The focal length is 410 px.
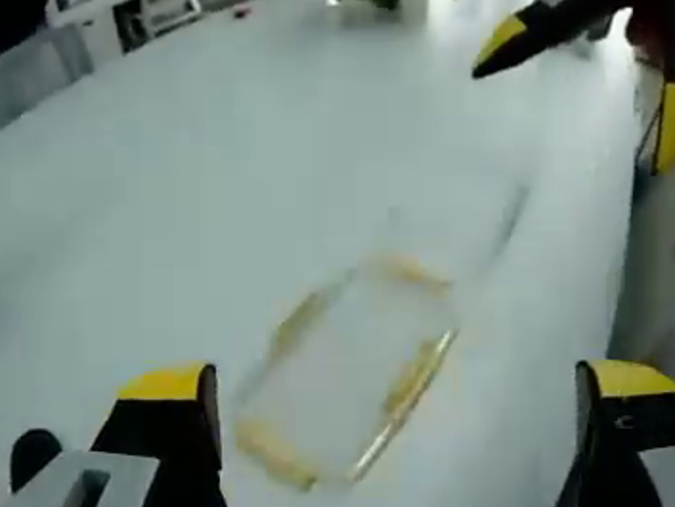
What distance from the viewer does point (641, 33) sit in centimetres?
18.3

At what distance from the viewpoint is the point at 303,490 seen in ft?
0.766

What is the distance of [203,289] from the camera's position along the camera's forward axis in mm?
356

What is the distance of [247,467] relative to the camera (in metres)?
0.247

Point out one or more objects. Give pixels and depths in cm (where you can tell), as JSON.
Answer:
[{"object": "white table", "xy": [159, 176], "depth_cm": 48.7}, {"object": "clear plastic container", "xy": [350, 372]}]

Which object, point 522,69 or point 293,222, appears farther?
point 522,69

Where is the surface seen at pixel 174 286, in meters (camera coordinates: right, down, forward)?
(-0.153, 0.035, 0.362)

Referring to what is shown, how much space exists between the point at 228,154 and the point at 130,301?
0.777ft

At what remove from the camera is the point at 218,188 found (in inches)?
17.91

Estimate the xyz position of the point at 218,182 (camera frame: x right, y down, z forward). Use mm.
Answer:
(-141, -78, 461)

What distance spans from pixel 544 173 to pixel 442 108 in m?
0.185

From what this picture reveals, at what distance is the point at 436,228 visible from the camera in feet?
1.223

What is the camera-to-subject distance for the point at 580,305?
0.952ft

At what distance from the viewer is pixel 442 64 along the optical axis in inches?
24.72

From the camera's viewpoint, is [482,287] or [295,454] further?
[482,287]

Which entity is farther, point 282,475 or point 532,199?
point 532,199

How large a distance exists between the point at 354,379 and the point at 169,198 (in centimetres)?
31.0

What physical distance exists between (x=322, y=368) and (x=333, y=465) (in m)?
0.076
